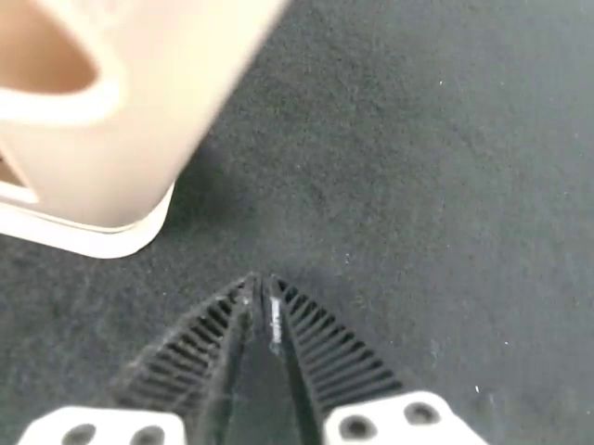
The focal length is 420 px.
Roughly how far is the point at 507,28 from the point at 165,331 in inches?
8.60

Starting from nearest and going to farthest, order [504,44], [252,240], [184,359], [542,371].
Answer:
[184,359], [252,240], [542,371], [504,44]

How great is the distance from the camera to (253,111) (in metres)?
0.154

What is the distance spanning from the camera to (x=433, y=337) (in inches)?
6.37

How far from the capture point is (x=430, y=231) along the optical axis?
0.564 feet

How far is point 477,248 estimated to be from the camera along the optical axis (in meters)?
0.179

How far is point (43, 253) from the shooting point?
0.119 meters

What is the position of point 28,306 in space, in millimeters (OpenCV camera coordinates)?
(-71, 25, 115)

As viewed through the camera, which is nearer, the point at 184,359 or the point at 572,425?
the point at 184,359

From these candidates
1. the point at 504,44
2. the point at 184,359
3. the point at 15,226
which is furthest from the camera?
the point at 504,44

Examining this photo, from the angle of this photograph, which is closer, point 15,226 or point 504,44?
point 15,226

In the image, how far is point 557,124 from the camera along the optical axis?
0.214 meters

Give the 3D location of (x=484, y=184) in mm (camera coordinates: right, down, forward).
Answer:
(86, -14, 187)

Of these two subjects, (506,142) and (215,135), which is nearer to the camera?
(215,135)

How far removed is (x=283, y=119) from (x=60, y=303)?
0.312 feet

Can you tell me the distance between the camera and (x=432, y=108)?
0.186 m

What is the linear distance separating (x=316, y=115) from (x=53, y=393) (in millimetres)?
125

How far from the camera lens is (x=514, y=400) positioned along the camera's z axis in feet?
0.553

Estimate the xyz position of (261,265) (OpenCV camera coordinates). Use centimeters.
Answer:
(-1.0, 1.7, 14.3)

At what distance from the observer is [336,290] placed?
0.152 metres

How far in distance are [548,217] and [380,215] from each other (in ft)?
0.298

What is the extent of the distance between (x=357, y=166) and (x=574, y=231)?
0.385 ft

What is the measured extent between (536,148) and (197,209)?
0.166 metres
